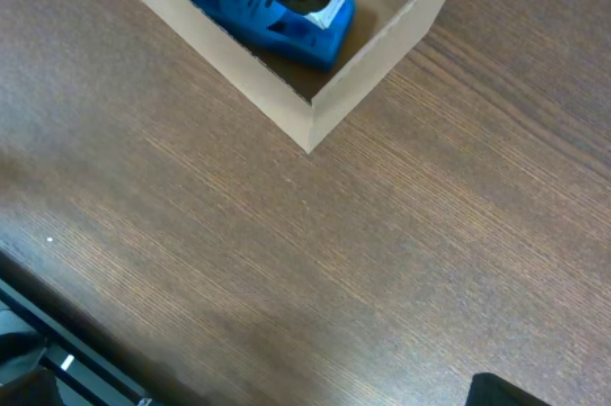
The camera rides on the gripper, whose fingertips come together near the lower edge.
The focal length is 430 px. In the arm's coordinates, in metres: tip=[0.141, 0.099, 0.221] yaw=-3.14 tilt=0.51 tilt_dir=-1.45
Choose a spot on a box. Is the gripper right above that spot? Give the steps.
Box: pixel (258, 72)
Going straight down, the gripper lands at: (286, 302)
Offset right in the image: about -0.016 m
Offset up in the image: about 0.145 m
Image right, in the arm's axes = (cos(yaw), sin(yaw)) = (cos(-3.14), sin(-3.14)) = (-1.000, -0.002)
Image up, in the arm's axes = (-sin(yaw), cos(yaw)) = (0.002, -1.000)
Move = offset right * image right + offset up * image up = -0.016 * (-1.000, -0.002) + 0.145 * (0.002, -1.000) = (0.016, -0.145) m
New position = tip + move = (0.141, 0.099) + (0.016, -0.145) = (0.157, -0.046) m
Distance to move = sqrt(0.016^2 + (-0.145)^2) = 0.146 m
Lined up (within 0.02 m)? 0.146 >= 0.02, so no
